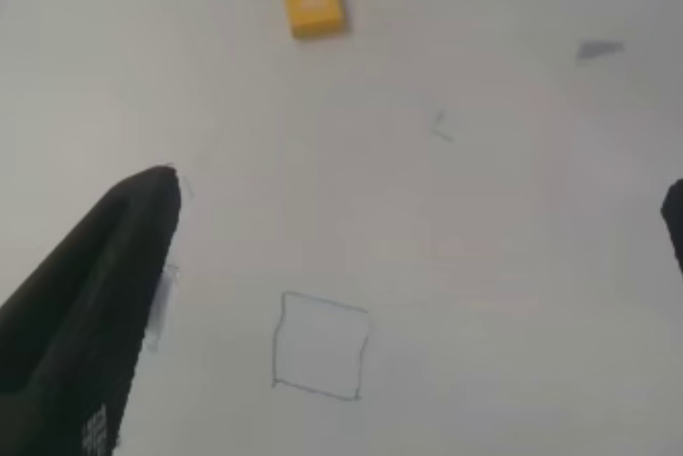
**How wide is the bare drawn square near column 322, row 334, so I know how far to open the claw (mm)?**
The width of the bare drawn square near column 322, row 334 is 47mm.

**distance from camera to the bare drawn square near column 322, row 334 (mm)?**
Seen from the camera, the bare drawn square near column 322, row 334 lies at a depth of 352mm.

